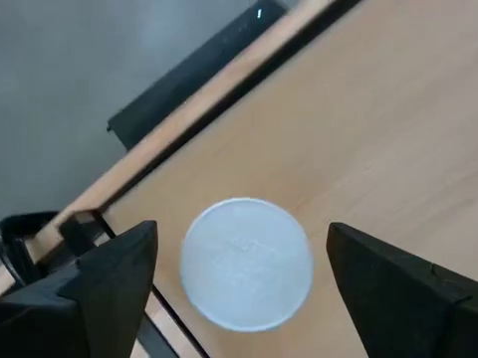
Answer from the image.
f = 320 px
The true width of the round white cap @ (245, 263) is 43 millimeters.
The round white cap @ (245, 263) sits 106 millimeters from the camera.
